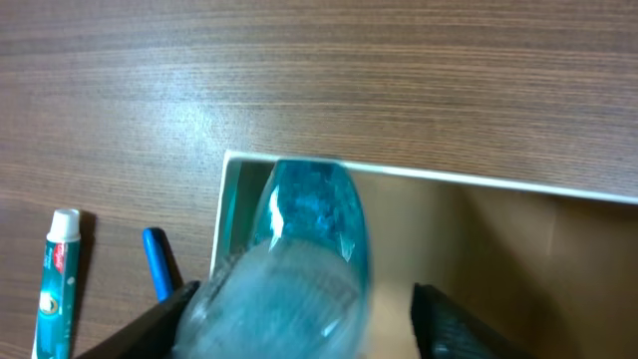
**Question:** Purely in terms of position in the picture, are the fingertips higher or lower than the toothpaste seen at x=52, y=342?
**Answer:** Higher.

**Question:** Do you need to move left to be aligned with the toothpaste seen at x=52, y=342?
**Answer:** Yes.

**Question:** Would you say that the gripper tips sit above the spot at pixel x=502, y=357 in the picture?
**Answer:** Yes.

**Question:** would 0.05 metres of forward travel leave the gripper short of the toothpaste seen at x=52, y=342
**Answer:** Yes.

